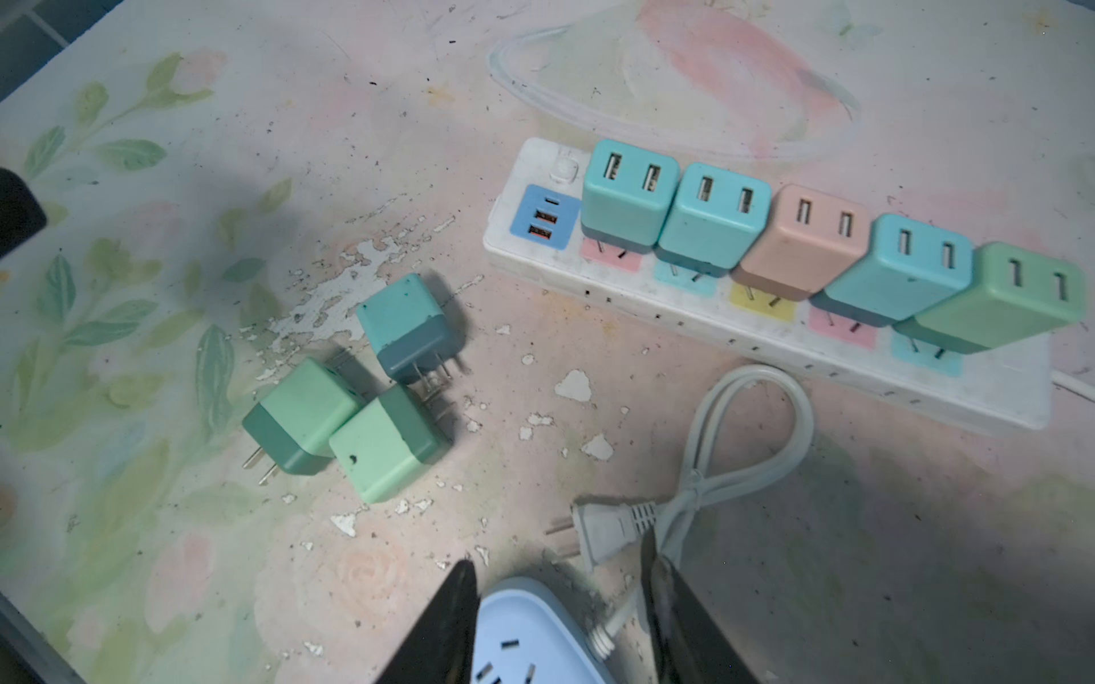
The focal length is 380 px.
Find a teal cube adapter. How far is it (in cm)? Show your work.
Pixel: (629, 186)
Opposite edges: (611, 244), (640, 149)
Span in pixels = sqrt((640 - 611)^2 + (244 - 149)^2) = 99 px
Actual span ≈ 4.6 cm
Distance from the camera = focal length * actual span / span in pixels = 380 * 4.6 / 99 = 17.7 cm
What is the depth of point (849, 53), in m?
0.298
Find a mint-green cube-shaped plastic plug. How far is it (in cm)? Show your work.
Pixel: (389, 443)
Opposite edges: (361, 410), (414, 480)
Span in pixels = sqrt((414 - 361)^2 + (480 - 410)^2) = 88 px
Actual span ≈ 4.3 cm
Distance from the camera = focal length * actual span / span in pixels = 380 * 4.3 / 88 = 18.6 cm
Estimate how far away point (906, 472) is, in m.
0.212
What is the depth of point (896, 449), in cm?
21.6
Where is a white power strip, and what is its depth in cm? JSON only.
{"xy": [986, 393], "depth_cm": 19.2}
